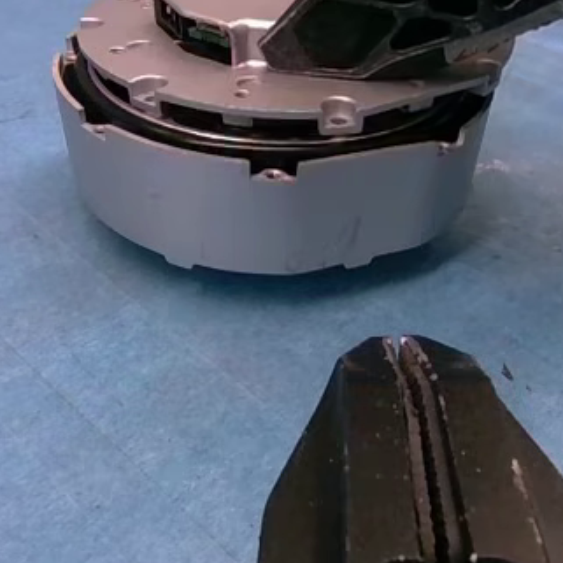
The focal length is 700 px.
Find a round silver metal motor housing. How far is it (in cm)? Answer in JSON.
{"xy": [221, 162], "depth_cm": 12.1}
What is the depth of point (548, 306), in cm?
15.0
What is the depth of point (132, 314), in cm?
13.6
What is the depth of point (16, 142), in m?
0.19
